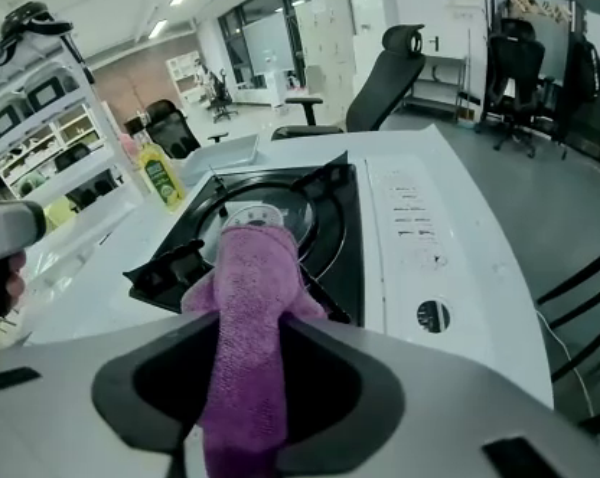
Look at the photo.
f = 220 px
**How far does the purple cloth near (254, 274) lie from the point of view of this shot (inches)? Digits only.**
4

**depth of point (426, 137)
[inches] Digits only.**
18

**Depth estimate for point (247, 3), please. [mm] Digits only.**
3002

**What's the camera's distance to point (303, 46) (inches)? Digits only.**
99

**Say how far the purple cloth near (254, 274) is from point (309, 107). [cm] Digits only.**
146

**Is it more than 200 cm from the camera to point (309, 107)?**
Nope

